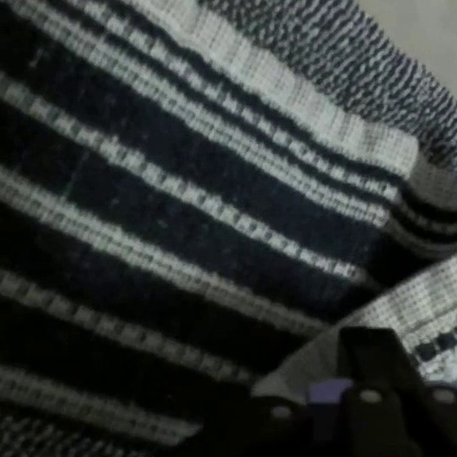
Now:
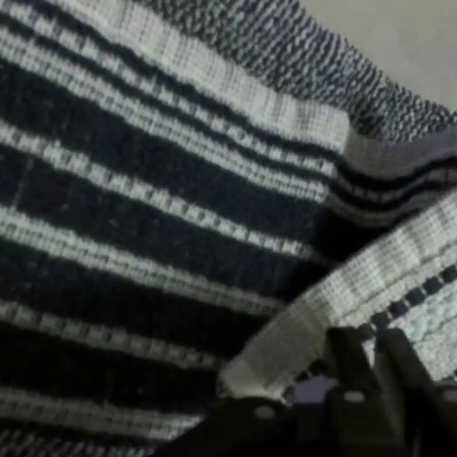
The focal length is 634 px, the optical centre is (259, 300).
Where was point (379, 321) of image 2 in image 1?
[425, 353]
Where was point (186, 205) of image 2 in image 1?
[238, 214]
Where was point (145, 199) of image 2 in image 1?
[197, 204]
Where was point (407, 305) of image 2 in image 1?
[456, 338]
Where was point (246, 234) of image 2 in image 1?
[298, 251]
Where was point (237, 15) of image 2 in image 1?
[311, 31]
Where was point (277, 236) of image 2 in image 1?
[330, 256]
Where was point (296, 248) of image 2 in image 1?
[349, 271]
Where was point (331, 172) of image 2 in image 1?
[393, 197]
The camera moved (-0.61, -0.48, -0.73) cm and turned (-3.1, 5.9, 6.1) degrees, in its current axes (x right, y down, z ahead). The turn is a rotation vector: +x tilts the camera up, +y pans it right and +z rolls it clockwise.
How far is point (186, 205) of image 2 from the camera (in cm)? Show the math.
In image 1: (238, 214)
Lens distortion: small
Corrected for the turn = (238, 214) rotated by (3.1, -5.9, -6.1) degrees = (161, 184)
Parallax in x = 161 − 186 = -25 px
Pixels from centre = 161 − 259 = -98 px
Depth = (focal length × move right − pixels from centre × move ahead) / parallax = (634 × (-0.61) − (-98) × (-0.73)) / (-25) = (-386.74 − 71.54) / (-25) = -458.28 / (-25) = 18.3 cm
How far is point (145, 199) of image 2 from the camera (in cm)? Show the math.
In image 1: (197, 204)
Lens distortion: small
Corrected for the turn = (197, 204) rotated by (3.1, -5.9, -6.1) degrees = (117, 178)
Parallax in x = 117 − 145 = -28 px
Pixels from centre = 117 − 259 = -142 px
Depth = (focal length × move right − pixels from centre × move ahead) / parallax = (634 × (-0.61) − (-142) × (-0.73)) / (-28) = (-386.74 − 103.66) / (-28) = -490.4 / (-28) = 17.5 cm
